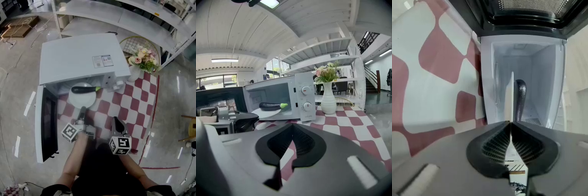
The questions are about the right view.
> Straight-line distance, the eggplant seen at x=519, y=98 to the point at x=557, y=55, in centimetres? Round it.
16cm
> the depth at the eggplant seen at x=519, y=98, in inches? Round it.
6in
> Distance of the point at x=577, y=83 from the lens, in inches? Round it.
45in
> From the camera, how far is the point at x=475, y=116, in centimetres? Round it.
23cm
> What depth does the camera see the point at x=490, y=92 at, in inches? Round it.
9in
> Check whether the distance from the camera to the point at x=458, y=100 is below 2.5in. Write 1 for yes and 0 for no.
0
